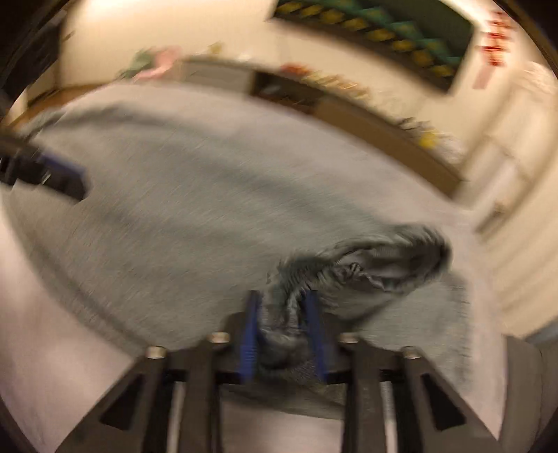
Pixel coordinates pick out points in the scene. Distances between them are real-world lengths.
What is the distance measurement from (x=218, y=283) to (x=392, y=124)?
1416mm

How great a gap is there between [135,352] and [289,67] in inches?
68.26

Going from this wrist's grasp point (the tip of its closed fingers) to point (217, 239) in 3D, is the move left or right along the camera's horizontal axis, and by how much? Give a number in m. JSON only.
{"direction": "left", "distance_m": 0.056}

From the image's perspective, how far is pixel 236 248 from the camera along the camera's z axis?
0.181m

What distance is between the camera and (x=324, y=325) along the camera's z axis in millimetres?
90

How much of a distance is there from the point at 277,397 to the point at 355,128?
1427 millimetres

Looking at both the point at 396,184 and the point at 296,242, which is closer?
the point at 296,242

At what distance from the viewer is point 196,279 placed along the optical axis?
0.153 m

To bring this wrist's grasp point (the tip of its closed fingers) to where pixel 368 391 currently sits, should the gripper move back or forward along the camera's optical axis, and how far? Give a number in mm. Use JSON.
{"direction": "back", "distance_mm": 79}

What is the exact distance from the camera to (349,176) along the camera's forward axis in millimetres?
324

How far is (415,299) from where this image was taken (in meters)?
0.200

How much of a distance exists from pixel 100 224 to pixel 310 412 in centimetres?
23.7

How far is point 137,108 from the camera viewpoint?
323 mm

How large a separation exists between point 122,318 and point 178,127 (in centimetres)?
30.7

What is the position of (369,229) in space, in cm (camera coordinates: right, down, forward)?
(11.1, -1.2, 25.0)

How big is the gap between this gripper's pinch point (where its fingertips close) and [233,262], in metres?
0.060

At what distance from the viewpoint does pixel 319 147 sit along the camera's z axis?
36.1 cm

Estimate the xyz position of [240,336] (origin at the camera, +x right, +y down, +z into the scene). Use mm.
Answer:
(-17, 41, 82)

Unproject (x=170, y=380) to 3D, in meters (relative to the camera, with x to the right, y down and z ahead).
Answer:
(-0.043, 0.056, 0.063)

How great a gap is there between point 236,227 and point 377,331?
0.522 feet

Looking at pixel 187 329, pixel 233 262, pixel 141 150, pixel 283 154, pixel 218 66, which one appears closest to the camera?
pixel 187 329

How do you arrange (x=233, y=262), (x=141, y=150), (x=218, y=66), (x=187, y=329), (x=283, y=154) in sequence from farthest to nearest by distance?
1. (x=218, y=66)
2. (x=283, y=154)
3. (x=141, y=150)
4. (x=233, y=262)
5. (x=187, y=329)

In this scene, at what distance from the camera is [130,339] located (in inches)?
4.26

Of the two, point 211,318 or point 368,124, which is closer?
point 211,318

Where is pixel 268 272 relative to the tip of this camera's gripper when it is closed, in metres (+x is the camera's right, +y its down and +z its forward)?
(-0.011, -0.009, 0.045)

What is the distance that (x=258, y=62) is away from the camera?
1.291 m

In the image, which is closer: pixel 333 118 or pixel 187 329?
pixel 187 329
